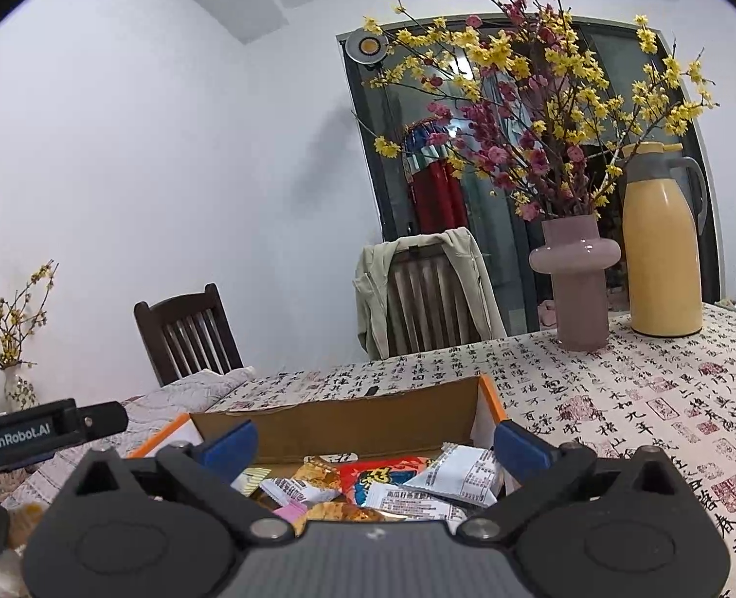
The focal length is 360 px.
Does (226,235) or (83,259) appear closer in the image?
(83,259)

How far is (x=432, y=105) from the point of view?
533mm

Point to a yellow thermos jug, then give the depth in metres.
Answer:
(663,249), 0.412 metres

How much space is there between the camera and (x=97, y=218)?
30.73 inches

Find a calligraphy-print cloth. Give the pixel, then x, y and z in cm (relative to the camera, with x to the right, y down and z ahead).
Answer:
(644, 390), at (31.0, 9.4, 30.9)

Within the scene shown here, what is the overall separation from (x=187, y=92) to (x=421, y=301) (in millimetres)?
1375

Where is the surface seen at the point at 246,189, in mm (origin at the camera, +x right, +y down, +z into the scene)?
(-611, -566, 1710)

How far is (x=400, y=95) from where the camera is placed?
6.216 ft

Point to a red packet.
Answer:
(376, 478)

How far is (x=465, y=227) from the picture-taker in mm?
1430

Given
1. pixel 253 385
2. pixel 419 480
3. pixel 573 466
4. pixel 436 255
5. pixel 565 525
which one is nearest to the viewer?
pixel 565 525

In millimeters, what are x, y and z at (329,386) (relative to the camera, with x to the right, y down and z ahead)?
(-62, 139, 567)

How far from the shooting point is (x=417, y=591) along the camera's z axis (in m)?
0.038

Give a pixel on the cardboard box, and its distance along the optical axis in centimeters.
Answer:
[357, 419], 32.7 centimeters

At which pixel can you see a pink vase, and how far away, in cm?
(576, 288), 47.1 cm

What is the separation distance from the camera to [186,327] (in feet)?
3.482

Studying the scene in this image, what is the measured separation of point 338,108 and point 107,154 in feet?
4.577

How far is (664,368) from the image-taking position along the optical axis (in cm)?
33.8

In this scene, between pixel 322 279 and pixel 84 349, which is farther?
pixel 322 279

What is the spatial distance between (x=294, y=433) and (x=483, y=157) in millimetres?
435

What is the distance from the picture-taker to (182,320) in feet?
3.436

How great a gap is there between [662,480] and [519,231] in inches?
81.62
